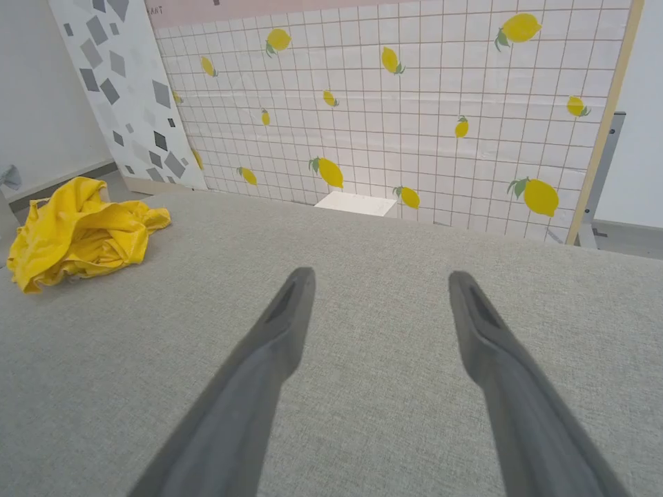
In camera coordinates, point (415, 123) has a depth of 83.4 centimeters.
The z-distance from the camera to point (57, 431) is 24.9 centimeters.
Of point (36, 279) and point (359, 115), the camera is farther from point (359, 115).
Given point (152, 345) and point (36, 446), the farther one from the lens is point (152, 345).
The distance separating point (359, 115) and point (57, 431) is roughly 85.3 centimeters.
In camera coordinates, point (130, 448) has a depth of 22.8 centimeters.
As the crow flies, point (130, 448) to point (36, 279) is 23.1 centimeters.
